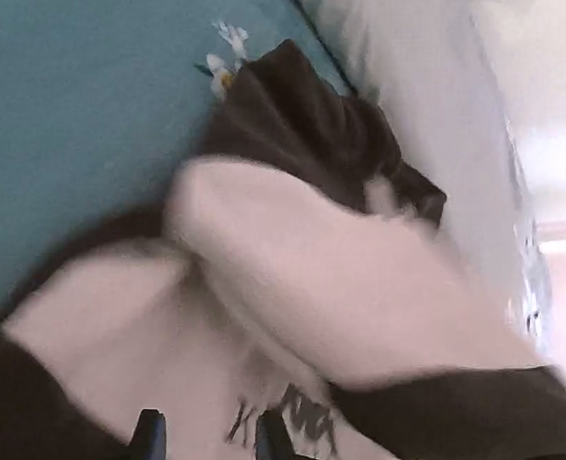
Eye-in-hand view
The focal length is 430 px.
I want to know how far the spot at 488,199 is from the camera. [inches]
About 27.7 in from the camera.
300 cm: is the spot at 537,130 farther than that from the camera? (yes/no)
no
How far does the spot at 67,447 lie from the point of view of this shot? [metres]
Maybe 0.144 m.
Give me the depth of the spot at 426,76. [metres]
That's 0.525 m.
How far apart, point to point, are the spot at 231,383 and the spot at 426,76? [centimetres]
Around 47.5 cm, point to point.
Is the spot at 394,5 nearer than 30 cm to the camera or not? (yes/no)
no
